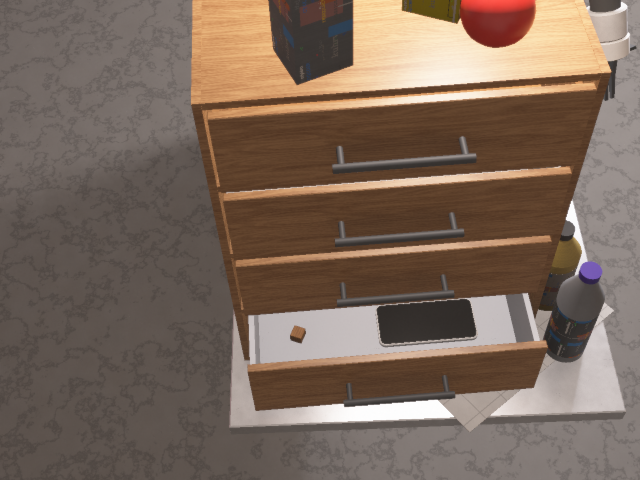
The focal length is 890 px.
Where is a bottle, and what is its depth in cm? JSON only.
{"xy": [575, 314], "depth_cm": 126.5}
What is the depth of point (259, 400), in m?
1.302
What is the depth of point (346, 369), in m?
1.246
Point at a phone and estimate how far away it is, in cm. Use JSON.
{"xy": [426, 322], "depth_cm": 140.0}
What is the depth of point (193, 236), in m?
2.671
